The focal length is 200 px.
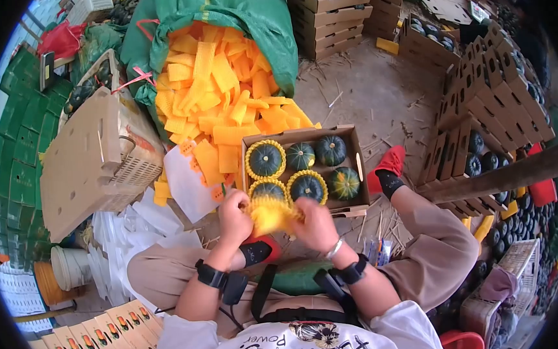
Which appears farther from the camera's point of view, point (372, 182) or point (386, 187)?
point (372, 182)

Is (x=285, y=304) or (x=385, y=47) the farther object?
(x=385, y=47)

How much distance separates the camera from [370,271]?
29.5 cm

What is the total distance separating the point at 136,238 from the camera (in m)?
0.648

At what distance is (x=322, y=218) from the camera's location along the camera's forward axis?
329 mm

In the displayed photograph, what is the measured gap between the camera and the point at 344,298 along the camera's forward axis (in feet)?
1.033

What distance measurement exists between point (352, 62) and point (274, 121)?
54.1 cm

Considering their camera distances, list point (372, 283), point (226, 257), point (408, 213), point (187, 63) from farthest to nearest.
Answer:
point (187, 63)
point (408, 213)
point (226, 257)
point (372, 283)

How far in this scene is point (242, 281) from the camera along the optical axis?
0.309m

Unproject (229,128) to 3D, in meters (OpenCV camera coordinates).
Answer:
(-0.154, -0.143, 0.587)

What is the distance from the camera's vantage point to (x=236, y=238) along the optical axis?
33.6 cm

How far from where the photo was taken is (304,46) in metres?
0.743

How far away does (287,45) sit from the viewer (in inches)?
19.82

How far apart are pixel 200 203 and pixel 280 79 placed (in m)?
0.512

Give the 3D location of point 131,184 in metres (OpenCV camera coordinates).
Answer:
(-0.582, 0.037, 0.624)

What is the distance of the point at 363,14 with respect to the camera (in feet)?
1.896

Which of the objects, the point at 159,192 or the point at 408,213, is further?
the point at 159,192

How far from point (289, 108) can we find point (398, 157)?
1.350 ft

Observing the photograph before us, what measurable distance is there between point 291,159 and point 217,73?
0.350 m

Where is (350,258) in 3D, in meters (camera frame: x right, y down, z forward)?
(0.125, 0.146, 0.307)

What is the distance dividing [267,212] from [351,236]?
1.404 feet

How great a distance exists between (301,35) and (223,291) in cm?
93.0

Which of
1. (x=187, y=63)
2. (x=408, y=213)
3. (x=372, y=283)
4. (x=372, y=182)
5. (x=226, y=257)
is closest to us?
(x=372, y=283)
